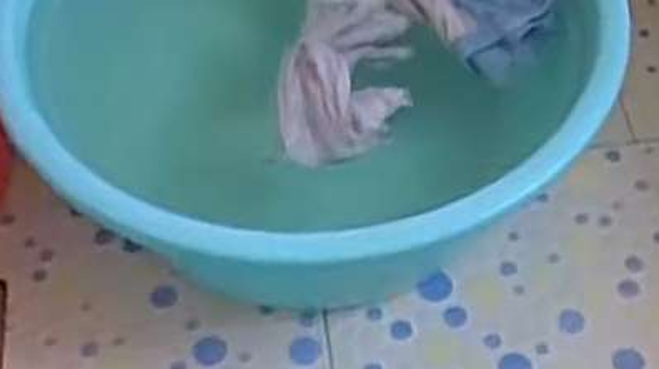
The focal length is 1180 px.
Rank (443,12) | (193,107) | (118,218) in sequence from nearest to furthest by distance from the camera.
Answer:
(118,218), (443,12), (193,107)

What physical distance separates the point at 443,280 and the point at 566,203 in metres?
0.127

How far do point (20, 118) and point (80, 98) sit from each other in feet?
0.485

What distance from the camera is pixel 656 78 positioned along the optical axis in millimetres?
1073

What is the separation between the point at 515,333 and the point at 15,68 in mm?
423

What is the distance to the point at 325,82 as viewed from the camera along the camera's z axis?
850 mm

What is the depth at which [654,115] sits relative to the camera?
1046mm

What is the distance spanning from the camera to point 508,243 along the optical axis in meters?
0.956

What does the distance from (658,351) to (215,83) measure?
418 mm

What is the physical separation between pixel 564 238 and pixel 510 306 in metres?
0.077

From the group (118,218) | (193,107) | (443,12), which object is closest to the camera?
(118,218)

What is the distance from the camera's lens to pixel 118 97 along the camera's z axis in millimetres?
976

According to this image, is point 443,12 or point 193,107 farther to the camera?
point 193,107

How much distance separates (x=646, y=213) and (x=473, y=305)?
0.172m

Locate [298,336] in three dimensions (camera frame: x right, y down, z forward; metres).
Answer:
(-0.023, 0.117, 0.926)

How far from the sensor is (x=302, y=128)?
0.850 meters

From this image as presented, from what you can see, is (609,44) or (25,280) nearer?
(609,44)

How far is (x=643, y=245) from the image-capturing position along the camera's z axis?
95.4 centimetres

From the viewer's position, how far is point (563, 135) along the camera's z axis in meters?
0.835

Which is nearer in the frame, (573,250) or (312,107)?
(312,107)

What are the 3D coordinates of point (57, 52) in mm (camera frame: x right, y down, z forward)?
(-211, -103, 934)

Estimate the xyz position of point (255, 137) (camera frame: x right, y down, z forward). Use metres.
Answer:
(-0.063, -0.040, 1.010)

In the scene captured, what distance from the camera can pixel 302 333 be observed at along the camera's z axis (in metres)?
0.928
